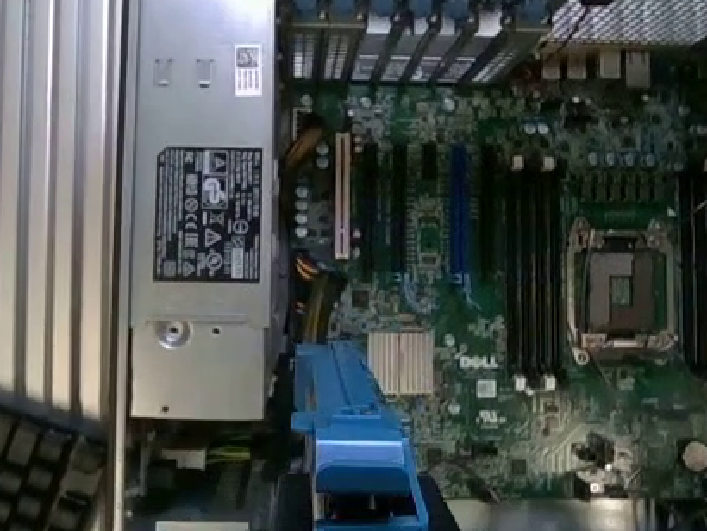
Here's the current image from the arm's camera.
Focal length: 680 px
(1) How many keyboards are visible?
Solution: Just one
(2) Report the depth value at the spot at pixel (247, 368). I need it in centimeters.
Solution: It's 32.0 centimeters away.
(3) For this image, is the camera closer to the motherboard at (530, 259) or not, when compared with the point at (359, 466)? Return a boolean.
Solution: false
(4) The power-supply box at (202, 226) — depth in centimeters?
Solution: 31.7 centimeters, roughly.
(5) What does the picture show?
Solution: It shows the inside of an opened Dell computer from above, with a green motherboard beside a silver power supply and a blue plastic part at the bottom.
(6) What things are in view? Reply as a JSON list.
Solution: ["green motherboard", "silver power supply", "heatsink", "processor socket", "expansion slots", "memory slots", "blue plastic part", "cables", "black keyboard", "ribbed metal surface"]
